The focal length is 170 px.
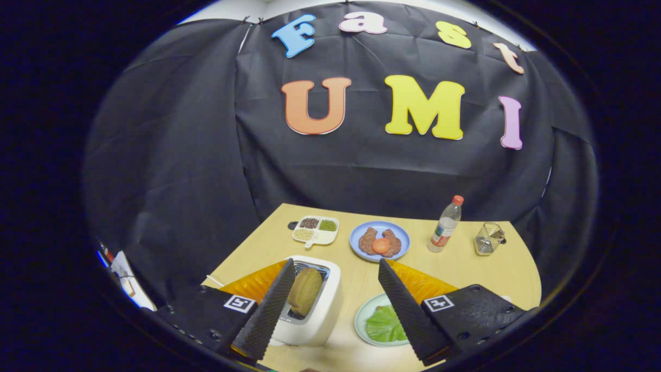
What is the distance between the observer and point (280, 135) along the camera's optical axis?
2.500 ft

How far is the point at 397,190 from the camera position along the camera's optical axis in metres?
0.76

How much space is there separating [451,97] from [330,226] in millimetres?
804

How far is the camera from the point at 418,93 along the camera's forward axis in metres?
0.56

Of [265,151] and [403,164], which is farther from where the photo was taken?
[265,151]

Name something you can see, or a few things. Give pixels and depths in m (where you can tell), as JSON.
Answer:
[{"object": "pale green tray", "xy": [361, 315], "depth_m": 0.283}, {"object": "small metal grater", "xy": [488, 238]}, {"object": "white toaster", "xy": [316, 309], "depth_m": 0.200}, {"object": "counter", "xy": [464, 269], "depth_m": 0.362}, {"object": "round orange-red slice", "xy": [381, 245], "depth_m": 0.505}, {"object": "red cap", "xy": [458, 201], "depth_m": 0.389}]

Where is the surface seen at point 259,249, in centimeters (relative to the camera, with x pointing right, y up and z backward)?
(-24.7, -24.6, -52.6)

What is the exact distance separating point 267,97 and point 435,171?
34.25 inches

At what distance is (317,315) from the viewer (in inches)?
7.44

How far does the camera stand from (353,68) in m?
0.58

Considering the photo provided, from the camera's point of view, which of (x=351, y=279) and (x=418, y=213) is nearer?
(x=351, y=279)

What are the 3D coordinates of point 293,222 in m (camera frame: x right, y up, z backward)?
(-0.146, -0.163, -0.671)

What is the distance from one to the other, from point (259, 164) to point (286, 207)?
28.6 centimetres

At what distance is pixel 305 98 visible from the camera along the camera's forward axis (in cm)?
68.4

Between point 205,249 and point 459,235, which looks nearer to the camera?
point 459,235

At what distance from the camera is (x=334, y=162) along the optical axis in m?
0.78

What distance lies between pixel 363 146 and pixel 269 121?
0.46 meters

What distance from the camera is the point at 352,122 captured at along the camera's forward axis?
0.69m
